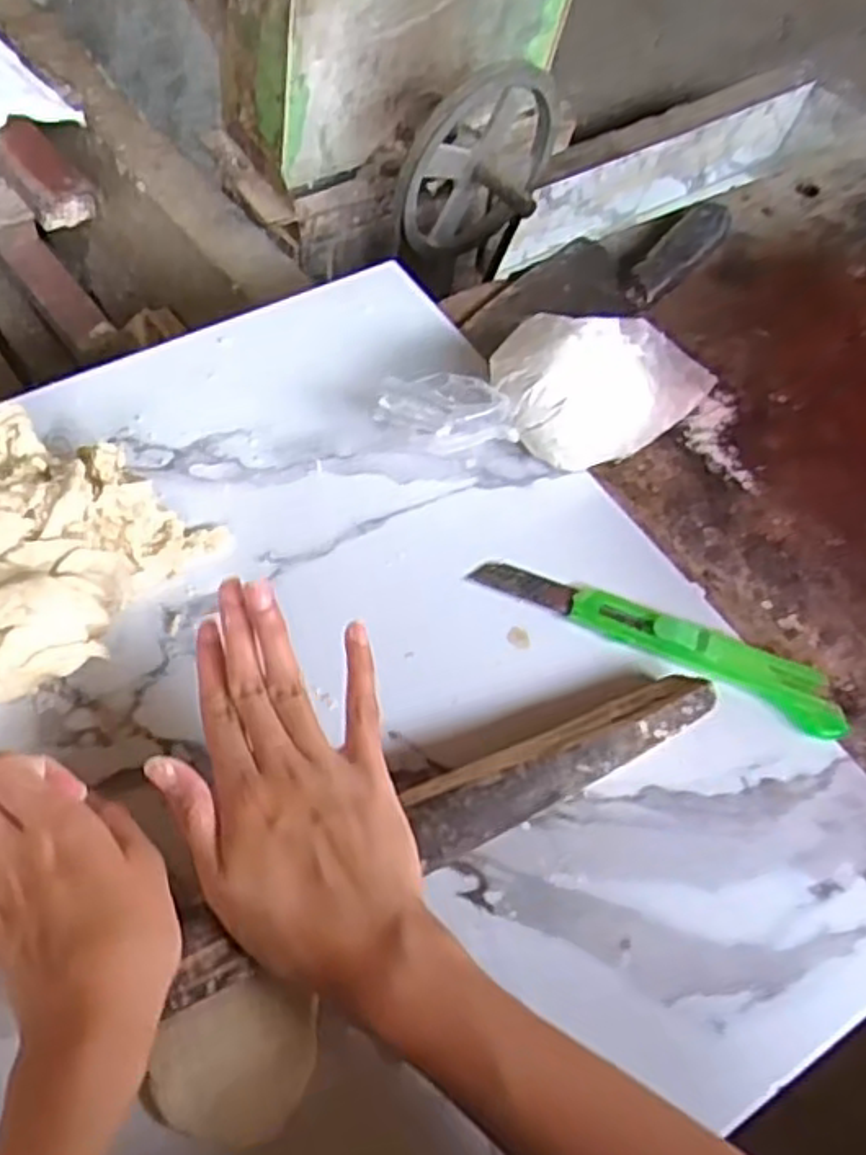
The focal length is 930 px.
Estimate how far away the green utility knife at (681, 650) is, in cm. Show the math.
Opposite edges: (482, 562), (848, 730)
Actual size across the line of sight ~ 21.0 cm
Size in pixels = sqrt((848 - 482)**2 + (730 - 562)**2) = 403 px
Depth = focal length * actual size / size in pixels = 930 * 21.0 / 403 = 48.5 cm
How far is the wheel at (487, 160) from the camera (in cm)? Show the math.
Opposite edges: (511, 60), (447, 258)
Actual size across the line of sight ~ 21.2 cm
Size in pixels = sqrt((511 - 447)**2 + (258 - 60)**2) = 208 px
Depth = focal length * actual size / size in pixels = 930 * 21.2 / 208 = 94.8 cm
